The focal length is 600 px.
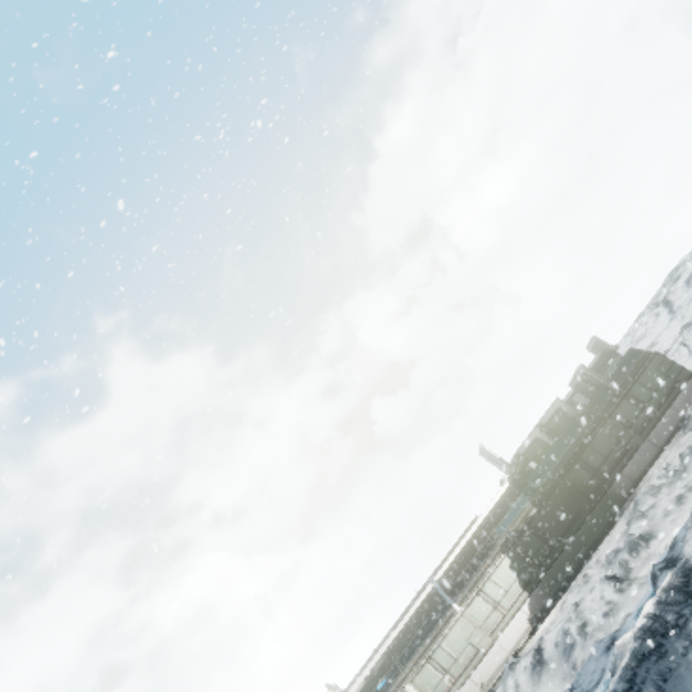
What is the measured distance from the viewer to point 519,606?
80.1ft

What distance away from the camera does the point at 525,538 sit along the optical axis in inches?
996

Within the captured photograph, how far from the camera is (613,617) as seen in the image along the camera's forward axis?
18254mm

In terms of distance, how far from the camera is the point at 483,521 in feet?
93.6

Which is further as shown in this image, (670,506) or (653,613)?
(670,506)

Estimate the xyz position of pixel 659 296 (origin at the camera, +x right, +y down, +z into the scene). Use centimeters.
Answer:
(2743, -382, 5342)

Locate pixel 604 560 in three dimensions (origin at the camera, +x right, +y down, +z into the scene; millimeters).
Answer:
(10131, 8504, 22640)

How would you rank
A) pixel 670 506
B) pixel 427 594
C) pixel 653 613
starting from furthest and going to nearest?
pixel 427 594
pixel 670 506
pixel 653 613

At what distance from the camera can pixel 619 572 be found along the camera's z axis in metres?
20.1

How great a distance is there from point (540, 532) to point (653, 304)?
35.8 meters

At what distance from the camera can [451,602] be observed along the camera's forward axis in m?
25.4

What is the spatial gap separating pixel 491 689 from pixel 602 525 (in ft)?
27.3

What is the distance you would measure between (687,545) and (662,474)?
9768mm

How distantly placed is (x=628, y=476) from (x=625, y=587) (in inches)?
286

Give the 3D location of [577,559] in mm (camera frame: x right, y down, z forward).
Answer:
(9877, 9148, 24576)

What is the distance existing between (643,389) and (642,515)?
7032 mm

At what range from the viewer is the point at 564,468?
2622 centimetres

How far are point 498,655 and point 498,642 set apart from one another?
1.73 ft

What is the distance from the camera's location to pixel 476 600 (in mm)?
24861

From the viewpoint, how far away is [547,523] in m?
25.3

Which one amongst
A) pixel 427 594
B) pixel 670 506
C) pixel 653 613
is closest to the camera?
pixel 653 613

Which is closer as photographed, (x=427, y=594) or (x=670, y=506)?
(x=670, y=506)
